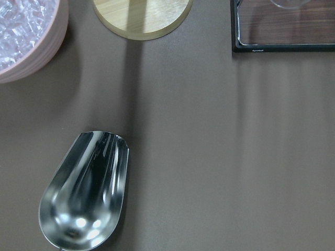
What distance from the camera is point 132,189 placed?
13.15 inches

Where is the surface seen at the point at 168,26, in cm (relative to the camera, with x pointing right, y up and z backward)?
(0.1, 14.1, -34.5)

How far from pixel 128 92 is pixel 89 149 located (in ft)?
0.311

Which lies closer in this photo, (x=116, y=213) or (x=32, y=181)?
(x=116, y=213)

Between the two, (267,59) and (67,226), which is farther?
(267,59)

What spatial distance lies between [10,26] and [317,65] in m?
0.415

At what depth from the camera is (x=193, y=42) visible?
1.150 feet

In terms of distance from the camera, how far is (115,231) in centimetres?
32.9

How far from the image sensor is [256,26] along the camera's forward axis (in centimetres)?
35.0

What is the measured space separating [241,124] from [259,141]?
3.5 cm

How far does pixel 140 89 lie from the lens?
345mm

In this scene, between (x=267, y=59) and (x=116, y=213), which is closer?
(x=116, y=213)

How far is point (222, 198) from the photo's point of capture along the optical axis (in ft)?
1.095

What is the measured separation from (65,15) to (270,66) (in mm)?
279

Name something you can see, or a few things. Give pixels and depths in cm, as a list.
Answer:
- steel scoop (86, 191): 30.6 cm

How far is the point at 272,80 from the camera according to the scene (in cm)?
34.7

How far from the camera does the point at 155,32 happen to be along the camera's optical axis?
34.4cm

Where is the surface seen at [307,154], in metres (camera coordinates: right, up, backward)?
(0.196, -0.041, -0.339)
